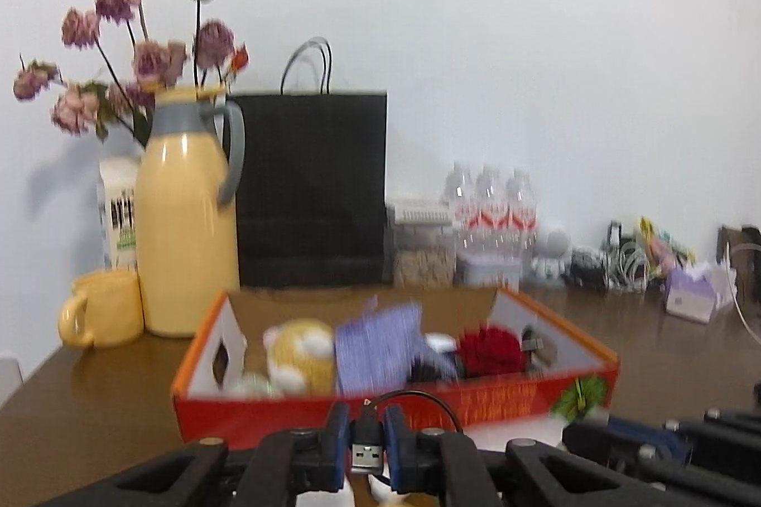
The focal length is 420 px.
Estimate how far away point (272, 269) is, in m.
0.63
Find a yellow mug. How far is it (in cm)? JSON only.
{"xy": [102, 313], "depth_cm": 43.6}
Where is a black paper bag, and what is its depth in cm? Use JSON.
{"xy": [309, 195], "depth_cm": 61.2}
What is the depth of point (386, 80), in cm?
66.6
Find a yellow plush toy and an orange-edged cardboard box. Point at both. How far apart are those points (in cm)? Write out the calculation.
Yellow plush toy: pixel (297, 346), depth: about 29.6 cm
Orange-edged cardboard box: pixel (579, 381), depth: about 27.7 cm
Gap in the image plane: about 20.9 cm
Depth gap = 29.6 - 27.7 = 1.9 cm
Distance = sqrt(gap in the image plane^2 + depth gap^2) = sqrt(20.9^2 + 1.9^2) = 21.0 cm
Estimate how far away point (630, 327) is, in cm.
56.7
